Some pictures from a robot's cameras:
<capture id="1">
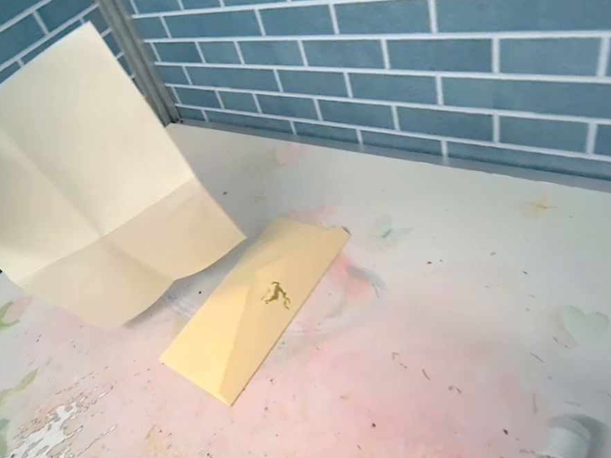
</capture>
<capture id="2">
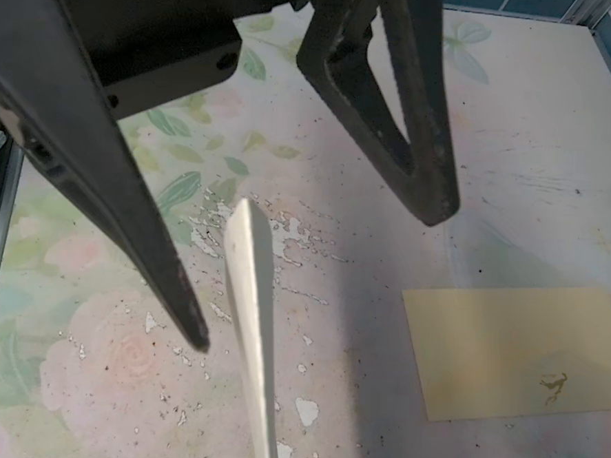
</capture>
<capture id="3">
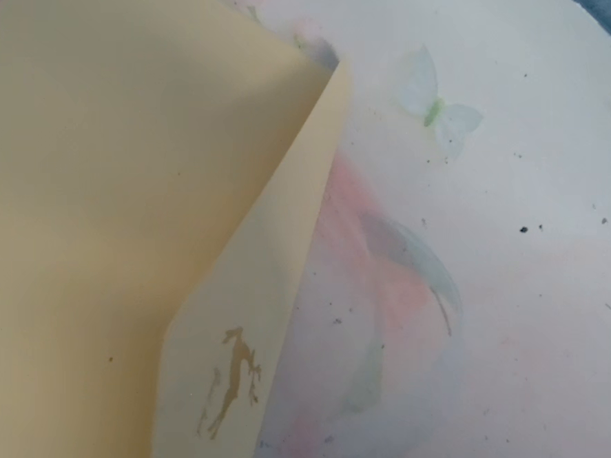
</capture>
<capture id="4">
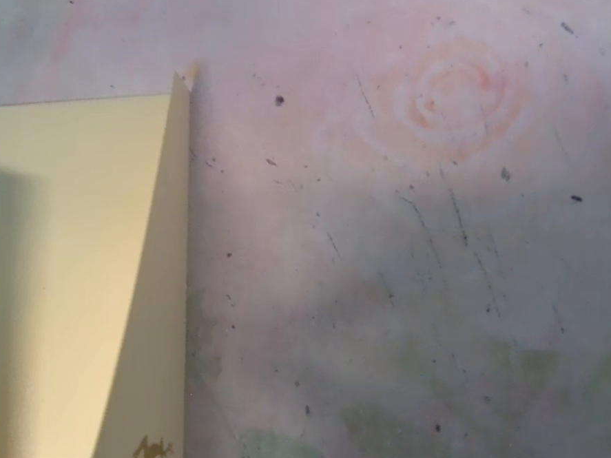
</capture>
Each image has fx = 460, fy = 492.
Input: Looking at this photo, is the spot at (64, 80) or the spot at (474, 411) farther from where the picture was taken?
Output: It would be the spot at (64, 80).
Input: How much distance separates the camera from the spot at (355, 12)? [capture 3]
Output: The depth is 19.5 cm.
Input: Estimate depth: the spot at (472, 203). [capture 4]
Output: The depth is 15.0 cm.
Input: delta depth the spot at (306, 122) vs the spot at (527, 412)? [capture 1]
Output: by 37.7 cm
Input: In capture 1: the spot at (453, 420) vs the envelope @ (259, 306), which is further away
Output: The envelope @ (259, 306) is further away.
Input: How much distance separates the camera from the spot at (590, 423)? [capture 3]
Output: 20.6 cm from the camera.
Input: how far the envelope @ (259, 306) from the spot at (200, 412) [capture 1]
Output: Roughly 12.0 cm in a straight line.
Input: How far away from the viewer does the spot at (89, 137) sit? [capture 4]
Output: Roughly 16.0 cm from the viewpoint.
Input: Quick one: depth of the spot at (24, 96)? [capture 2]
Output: Roughly 8.0 cm from the viewpoint.
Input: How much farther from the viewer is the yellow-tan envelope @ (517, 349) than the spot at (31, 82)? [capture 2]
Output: Something like 35.9 cm.
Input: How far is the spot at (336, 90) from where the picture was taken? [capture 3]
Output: It's roughly 18.1 cm from the lens.
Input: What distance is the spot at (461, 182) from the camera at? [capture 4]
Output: It's roughly 15.1 cm from the lens.
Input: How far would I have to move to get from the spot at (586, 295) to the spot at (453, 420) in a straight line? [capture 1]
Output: ~15.5 cm
